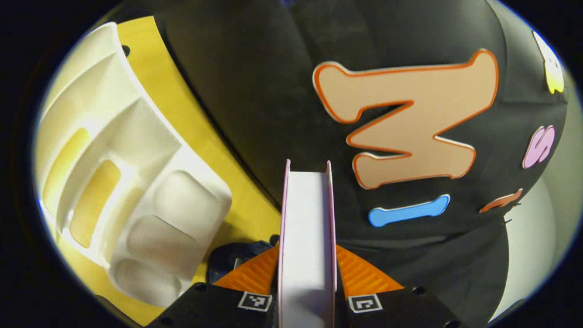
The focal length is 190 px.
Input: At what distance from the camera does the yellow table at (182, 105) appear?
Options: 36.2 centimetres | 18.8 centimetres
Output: 36.2 centimetres
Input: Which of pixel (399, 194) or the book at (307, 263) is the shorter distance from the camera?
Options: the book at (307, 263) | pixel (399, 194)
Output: the book at (307, 263)
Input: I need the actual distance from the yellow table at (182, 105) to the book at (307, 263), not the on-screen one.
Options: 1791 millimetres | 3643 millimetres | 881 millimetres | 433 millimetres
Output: 433 millimetres
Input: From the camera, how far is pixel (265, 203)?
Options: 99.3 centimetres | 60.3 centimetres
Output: 60.3 centimetres
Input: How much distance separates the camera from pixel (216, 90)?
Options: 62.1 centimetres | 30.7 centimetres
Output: 30.7 centimetres
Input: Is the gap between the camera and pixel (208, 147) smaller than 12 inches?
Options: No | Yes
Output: No
